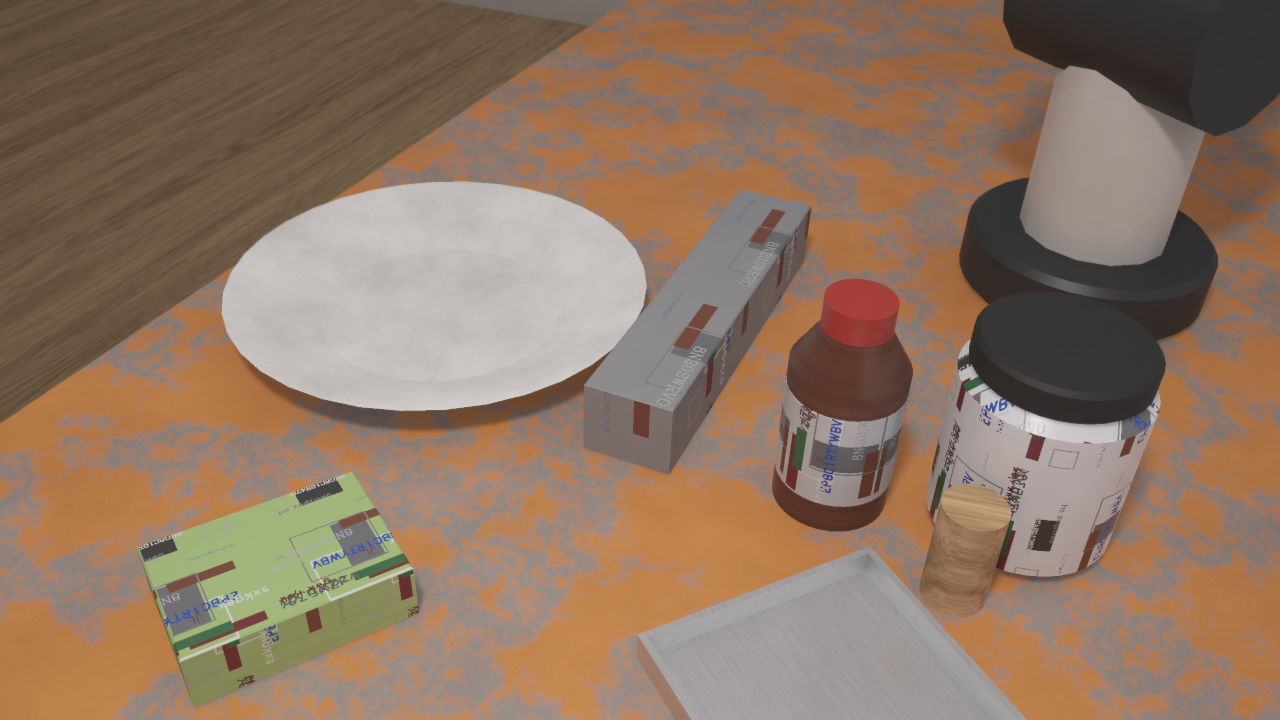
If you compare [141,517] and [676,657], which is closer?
[676,657]

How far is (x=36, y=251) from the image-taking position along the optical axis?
7.873 ft

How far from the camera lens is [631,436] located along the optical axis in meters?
0.522

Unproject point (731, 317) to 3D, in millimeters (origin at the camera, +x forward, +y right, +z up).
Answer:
(563, 45, 21)

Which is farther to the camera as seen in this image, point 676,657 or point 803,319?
point 803,319

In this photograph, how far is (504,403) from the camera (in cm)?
56.5

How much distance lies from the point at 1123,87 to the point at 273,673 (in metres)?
0.471

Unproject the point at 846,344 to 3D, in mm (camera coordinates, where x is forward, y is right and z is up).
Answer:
(456, 82, 6)

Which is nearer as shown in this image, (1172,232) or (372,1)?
(1172,232)

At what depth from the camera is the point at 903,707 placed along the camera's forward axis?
1.393ft

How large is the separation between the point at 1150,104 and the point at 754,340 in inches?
8.89

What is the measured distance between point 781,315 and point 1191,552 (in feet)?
0.777

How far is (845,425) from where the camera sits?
46.6 centimetres

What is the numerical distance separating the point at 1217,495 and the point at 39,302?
7.389 feet

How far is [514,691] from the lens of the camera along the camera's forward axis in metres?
0.429

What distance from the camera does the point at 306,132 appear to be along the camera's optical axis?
9.464 feet

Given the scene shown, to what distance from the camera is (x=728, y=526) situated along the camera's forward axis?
50.2 cm

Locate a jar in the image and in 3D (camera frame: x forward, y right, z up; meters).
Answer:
(1050, 423), at (0.435, 0.155, -0.024)
